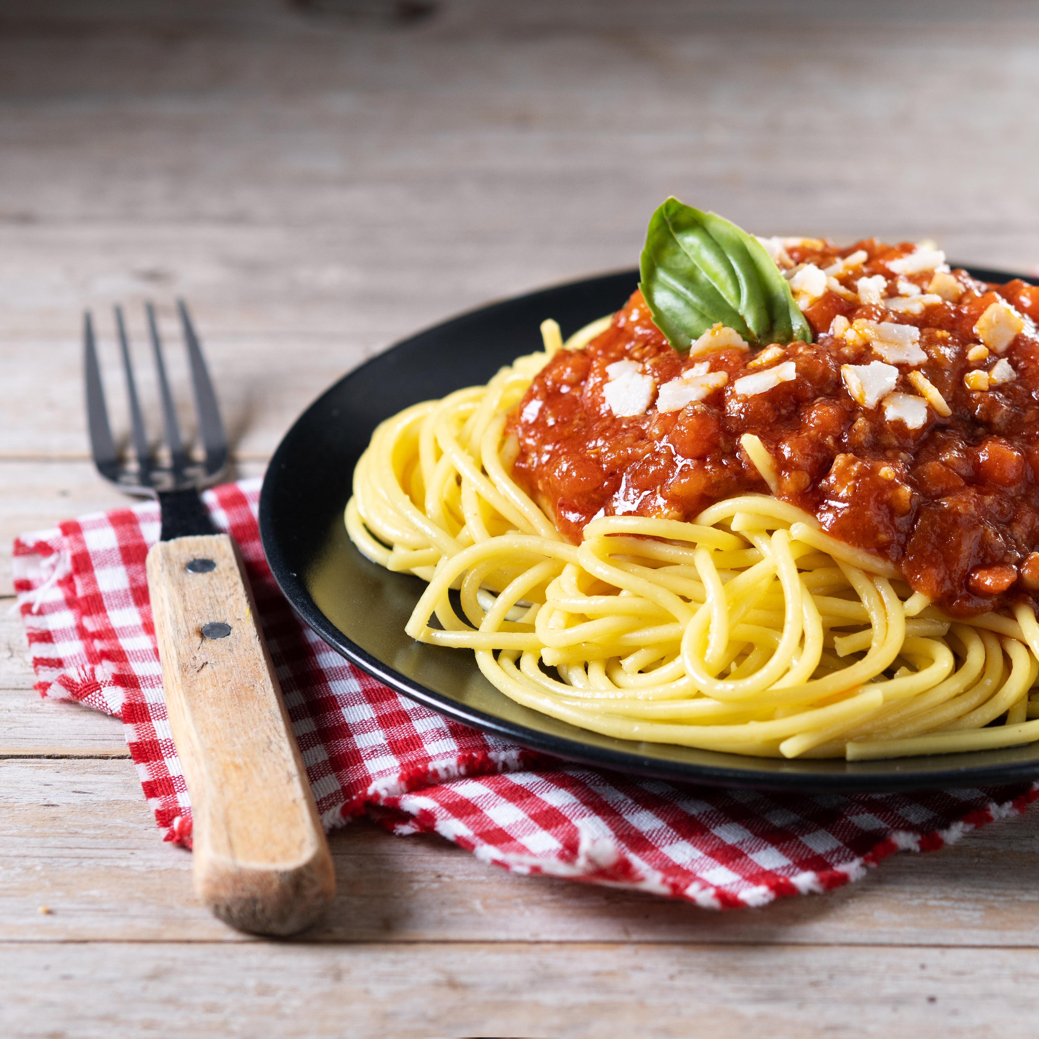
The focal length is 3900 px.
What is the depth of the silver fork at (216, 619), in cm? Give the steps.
Opposite edges: (120, 308), (280, 935)
True size ≈ 11.3 cm
Size in the image = √((280 - 120)² + (935 - 308)²) = 647 px
Distance from the camera = focal length × true size / size in the image = 3900 × 11.3 / 647 = 68.1 cm
